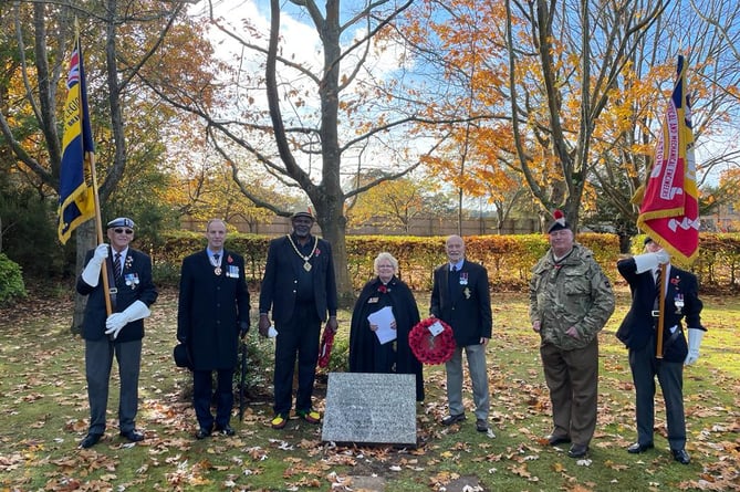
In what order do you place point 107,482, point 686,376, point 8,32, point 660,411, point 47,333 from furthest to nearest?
point 8,32
point 47,333
point 686,376
point 660,411
point 107,482

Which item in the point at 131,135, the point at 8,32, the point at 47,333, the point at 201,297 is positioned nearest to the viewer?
the point at 201,297

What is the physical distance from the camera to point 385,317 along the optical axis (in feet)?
17.5

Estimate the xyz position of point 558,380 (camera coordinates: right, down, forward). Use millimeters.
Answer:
(1708, 1226, 4719)

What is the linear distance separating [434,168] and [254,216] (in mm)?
19905

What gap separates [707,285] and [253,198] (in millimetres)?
13973

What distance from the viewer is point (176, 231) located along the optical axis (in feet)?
57.4

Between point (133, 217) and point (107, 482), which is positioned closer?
point (107, 482)

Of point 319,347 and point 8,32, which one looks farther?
point 8,32

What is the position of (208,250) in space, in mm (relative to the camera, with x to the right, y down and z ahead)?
(-1529, 42, 4918)

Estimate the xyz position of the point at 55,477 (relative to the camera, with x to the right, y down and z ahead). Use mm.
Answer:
(-2454, 1806, 4059)

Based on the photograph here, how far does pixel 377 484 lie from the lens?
3.99 metres

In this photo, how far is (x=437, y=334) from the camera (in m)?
5.09

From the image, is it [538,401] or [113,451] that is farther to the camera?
[538,401]

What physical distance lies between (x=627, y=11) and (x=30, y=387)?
10727mm

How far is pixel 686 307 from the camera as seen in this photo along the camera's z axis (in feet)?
14.7

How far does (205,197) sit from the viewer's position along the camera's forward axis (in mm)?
25812

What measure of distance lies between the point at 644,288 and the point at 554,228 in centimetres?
93

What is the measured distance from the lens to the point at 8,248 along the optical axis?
46.9 ft

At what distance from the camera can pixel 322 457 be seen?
4500mm

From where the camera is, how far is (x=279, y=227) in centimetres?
3628

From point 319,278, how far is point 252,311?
6.39ft

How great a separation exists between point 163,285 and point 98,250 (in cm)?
1236
